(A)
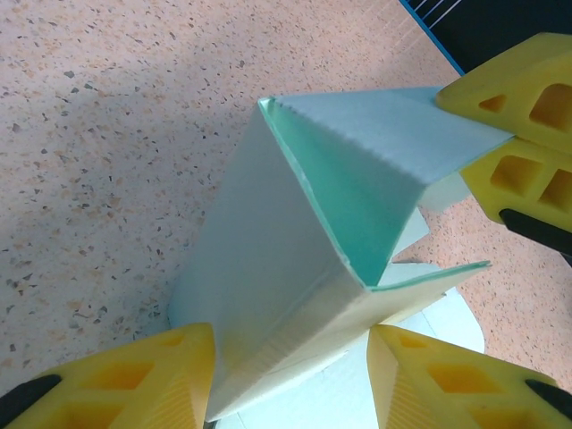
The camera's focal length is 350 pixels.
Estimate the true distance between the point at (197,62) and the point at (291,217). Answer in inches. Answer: roughly 7.0 inches
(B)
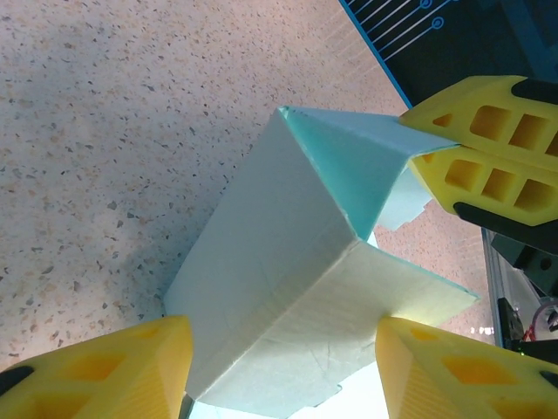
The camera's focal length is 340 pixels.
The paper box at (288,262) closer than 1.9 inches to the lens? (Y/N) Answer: N
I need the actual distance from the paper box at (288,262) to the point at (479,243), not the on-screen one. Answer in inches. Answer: roughly 23.9 inches
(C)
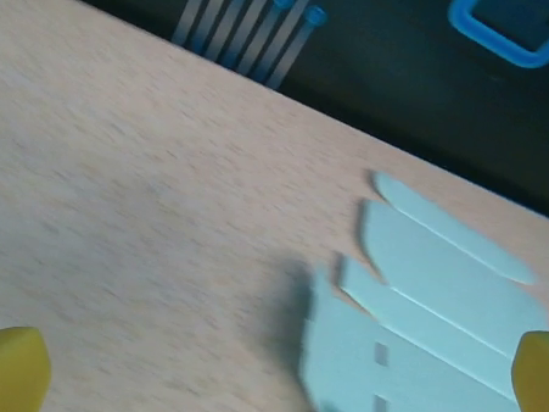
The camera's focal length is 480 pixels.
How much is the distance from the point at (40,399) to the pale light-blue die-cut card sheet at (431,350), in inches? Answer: roughly 13.8 inches
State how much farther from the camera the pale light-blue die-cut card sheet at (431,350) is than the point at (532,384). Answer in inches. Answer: roughly 11.8 inches
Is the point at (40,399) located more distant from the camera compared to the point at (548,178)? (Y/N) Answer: N
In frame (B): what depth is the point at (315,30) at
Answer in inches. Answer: roughly 15.7 inches
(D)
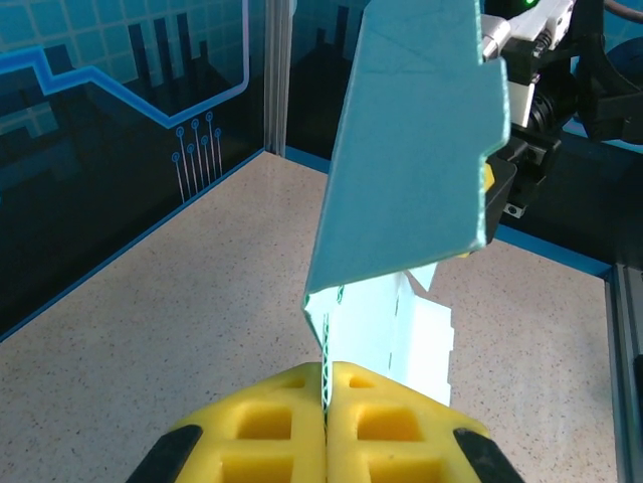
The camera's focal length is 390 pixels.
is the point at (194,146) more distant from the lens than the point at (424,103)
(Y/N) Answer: Y
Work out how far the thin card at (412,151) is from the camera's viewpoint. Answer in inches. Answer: roughly 3.3 inches
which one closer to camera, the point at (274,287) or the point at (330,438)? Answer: the point at (330,438)
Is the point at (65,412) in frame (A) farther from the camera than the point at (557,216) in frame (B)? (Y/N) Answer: N
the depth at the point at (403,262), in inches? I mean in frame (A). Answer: roughly 9.6 inches
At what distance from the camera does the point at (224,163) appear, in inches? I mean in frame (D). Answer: roughly 31.2 inches
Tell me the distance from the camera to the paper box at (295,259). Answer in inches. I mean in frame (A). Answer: roughly 2.7 inches
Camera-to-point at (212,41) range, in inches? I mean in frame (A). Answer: roughly 8.9 inches
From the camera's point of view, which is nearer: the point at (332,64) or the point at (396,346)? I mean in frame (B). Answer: the point at (396,346)
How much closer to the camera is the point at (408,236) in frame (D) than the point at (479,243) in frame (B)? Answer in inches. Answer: 20.0 inches
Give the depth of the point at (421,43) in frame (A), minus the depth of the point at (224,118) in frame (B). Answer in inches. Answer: 9.8 inches
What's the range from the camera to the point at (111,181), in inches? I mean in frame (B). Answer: roughly 6.2 inches
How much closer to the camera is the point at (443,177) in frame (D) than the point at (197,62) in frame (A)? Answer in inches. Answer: 5.2 inches
